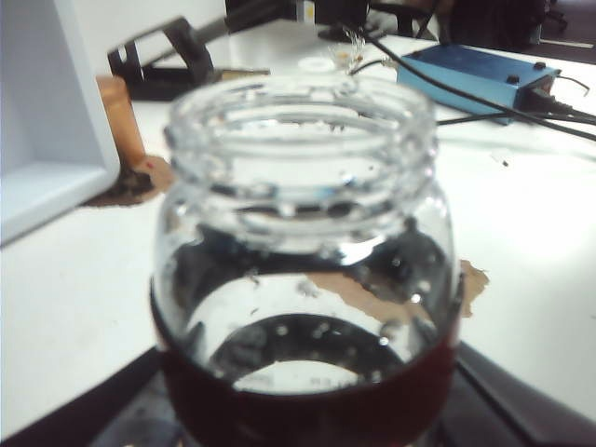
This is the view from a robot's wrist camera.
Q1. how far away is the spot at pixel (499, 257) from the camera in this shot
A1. Approximately 27.4 centimeters.

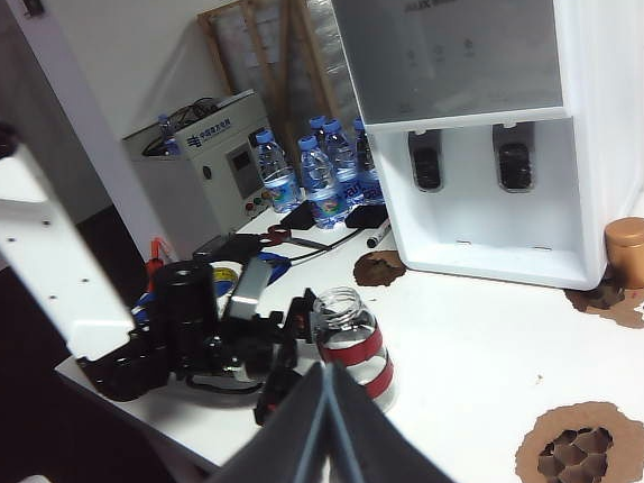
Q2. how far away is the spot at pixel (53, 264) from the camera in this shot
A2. Approximately 48.4 centimeters.

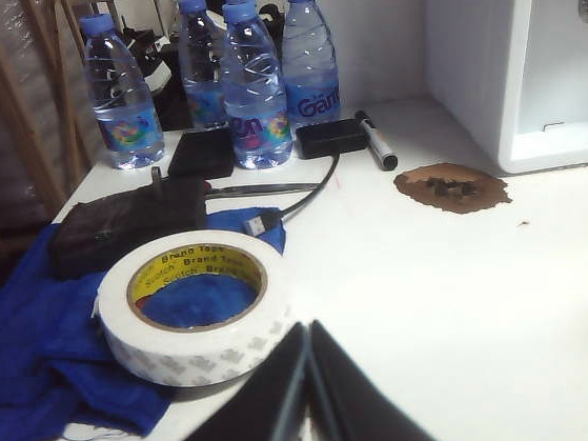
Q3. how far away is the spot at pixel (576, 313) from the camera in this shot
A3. Approximately 29.9 centimeters.

